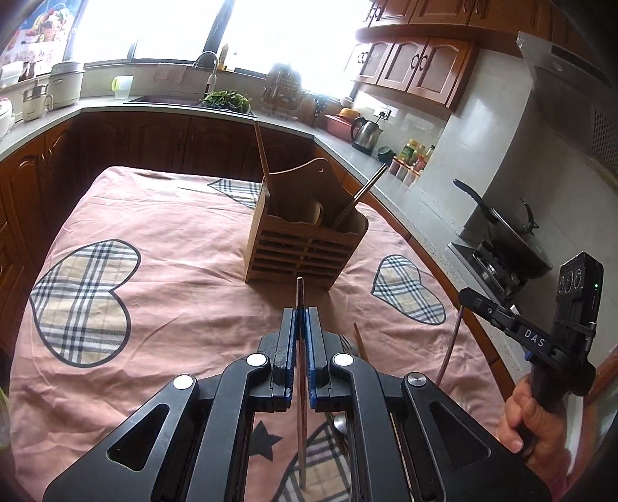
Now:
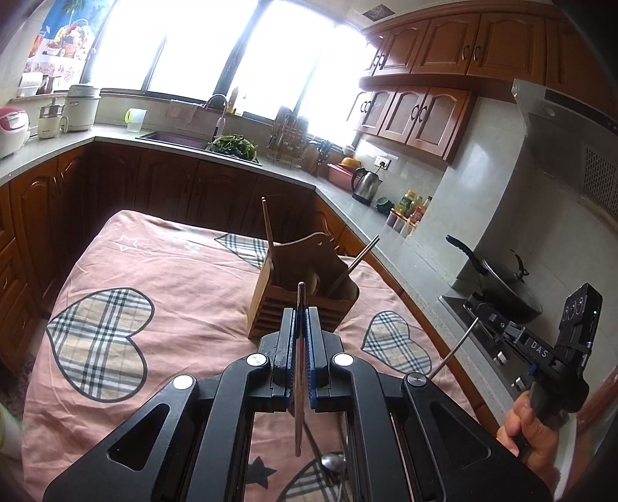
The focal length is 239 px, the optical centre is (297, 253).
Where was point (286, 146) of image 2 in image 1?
[281, 98]
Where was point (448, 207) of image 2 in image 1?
[453, 154]
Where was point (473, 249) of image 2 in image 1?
[482, 196]
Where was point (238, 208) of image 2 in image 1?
[234, 161]
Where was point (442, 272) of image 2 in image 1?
[449, 220]
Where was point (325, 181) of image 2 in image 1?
[324, 131]
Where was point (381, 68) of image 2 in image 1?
[378, 19]
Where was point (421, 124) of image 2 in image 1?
[422, 72]
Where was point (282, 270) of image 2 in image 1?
[280, 197]
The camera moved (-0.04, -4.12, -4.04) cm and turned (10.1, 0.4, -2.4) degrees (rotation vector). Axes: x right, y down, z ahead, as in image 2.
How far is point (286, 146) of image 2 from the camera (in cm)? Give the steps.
Same point in image 1: (281, 98)
Lens distortion: too large to triangulate
Depth by eye ≈ 159.6 cm
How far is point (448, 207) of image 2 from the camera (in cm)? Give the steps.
Same point in image 1: (453, 154)
Lens distortion: too large to triangulate
Depth by eye ≈ 90.3 cm
